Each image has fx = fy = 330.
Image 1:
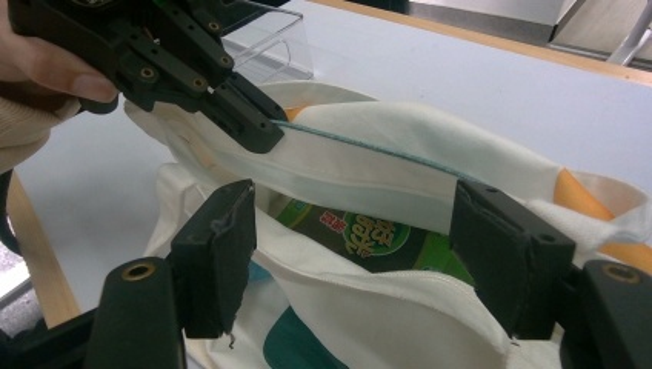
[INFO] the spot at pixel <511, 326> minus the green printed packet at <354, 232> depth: -17.3 centimetres.
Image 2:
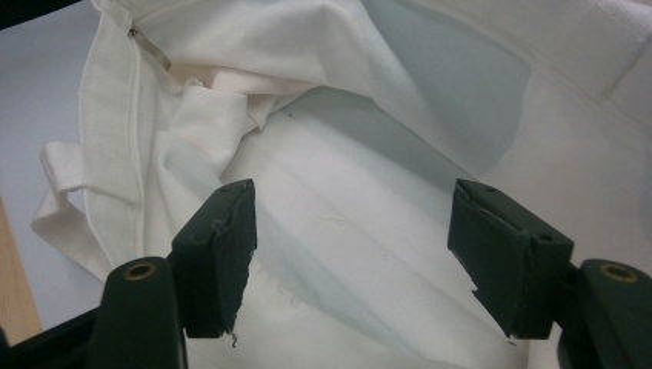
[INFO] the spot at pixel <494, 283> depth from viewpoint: 8.1 centimetres.
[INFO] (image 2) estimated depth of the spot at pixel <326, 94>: 26.7 centimetres.
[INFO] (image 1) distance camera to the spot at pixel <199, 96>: 16.5 centimetres.
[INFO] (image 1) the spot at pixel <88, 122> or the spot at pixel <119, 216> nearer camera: The spot at pixel <119, 216>.
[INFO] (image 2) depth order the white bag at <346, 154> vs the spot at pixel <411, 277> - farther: The white bag at <346, 154>.
